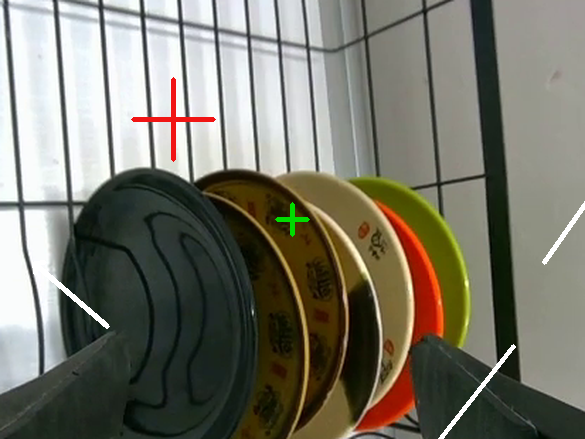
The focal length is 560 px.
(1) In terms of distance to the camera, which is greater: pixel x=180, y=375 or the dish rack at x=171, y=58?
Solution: The dish rack at x=171, y=58
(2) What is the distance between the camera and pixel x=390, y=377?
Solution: About 12 inches
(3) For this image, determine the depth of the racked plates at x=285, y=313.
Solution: About 10 inches
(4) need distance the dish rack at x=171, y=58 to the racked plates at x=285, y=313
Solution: About 8 inches
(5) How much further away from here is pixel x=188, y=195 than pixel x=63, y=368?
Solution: About 6 inches
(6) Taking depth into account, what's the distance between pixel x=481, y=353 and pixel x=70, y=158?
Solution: About 13 inches
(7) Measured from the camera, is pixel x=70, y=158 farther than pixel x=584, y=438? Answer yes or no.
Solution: Yes
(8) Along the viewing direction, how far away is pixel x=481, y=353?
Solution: About 18 inches
